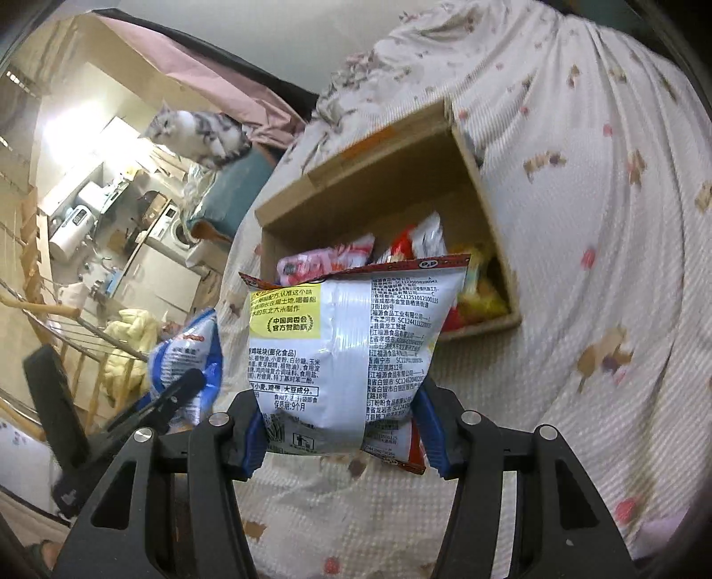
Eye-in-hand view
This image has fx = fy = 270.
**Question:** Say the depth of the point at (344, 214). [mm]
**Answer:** 348mm

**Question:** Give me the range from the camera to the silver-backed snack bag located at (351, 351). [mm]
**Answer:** 85mm

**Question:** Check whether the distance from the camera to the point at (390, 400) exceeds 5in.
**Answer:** nope

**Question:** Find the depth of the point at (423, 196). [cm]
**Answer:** 31.3cm

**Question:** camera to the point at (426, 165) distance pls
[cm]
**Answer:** 25.9cm

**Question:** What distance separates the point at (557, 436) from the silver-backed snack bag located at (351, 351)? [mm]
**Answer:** 74mm

